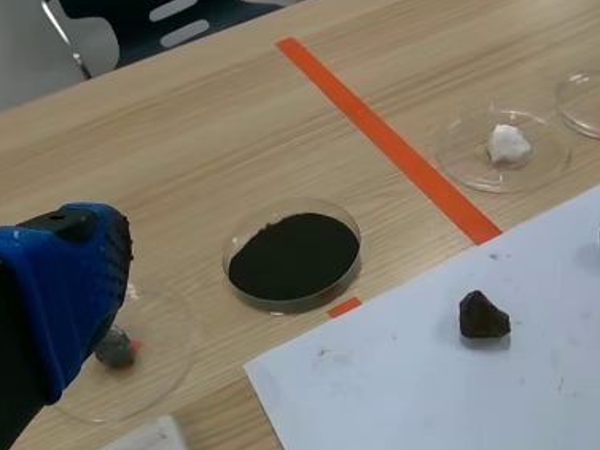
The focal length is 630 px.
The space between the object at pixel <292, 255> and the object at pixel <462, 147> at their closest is 7.9 cm.
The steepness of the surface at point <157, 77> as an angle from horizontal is 0°.
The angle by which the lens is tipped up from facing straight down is 47°.
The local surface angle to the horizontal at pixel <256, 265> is 3°.
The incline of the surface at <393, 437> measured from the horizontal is 0°.
